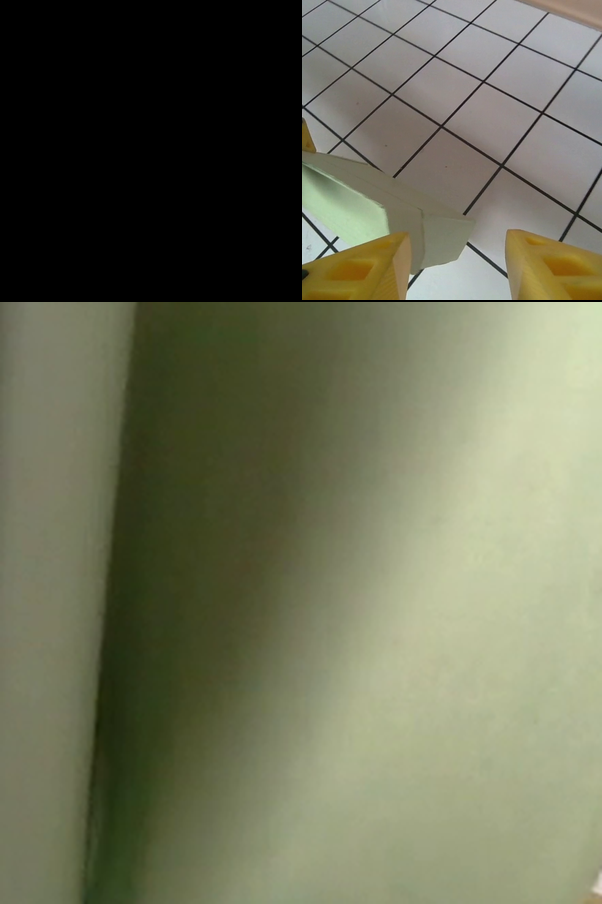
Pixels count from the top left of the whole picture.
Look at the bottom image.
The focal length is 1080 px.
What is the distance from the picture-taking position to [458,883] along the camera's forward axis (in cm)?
6.5

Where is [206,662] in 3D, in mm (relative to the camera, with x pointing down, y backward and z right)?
(3, -58, -5)

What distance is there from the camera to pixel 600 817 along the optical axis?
0.219 feet

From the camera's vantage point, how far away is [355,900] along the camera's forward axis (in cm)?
6.3

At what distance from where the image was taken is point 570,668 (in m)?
0.061

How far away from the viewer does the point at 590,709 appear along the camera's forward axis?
0.063 m

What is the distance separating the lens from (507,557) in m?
0.057

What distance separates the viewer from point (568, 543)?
5.8 cm

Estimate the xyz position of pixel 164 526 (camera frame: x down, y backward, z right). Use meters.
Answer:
(-0.004, -0.056, -0.007)

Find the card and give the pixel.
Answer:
(478, 431)

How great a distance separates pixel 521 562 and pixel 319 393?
0.047ft

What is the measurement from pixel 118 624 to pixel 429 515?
1.8 centimetres

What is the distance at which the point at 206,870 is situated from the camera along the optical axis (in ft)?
0.199

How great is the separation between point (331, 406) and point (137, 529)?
0.012m
